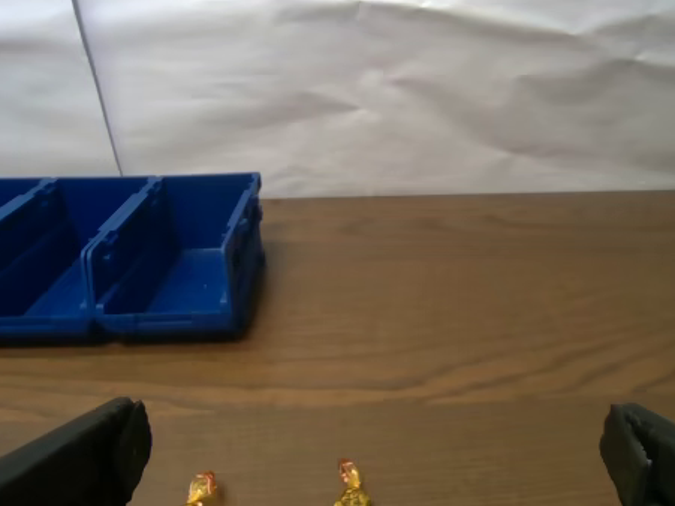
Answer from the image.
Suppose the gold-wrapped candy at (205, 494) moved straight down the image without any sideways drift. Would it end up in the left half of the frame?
Yes

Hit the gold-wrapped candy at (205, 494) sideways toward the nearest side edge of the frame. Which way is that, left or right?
Left

